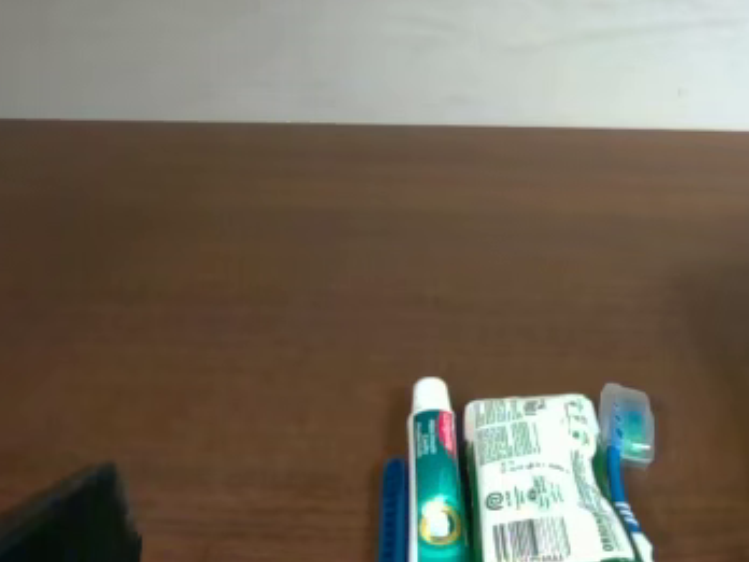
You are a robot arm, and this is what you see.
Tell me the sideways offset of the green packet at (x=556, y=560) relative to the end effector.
Right: 2.8 cm.
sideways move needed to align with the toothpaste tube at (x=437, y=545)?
Left: 1.3 cm.
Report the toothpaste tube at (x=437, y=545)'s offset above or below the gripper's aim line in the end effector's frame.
Down: 13.6 cm.
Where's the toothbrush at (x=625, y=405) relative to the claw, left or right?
Right.
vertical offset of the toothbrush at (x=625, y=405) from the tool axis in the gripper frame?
Down: 13.3 cm.
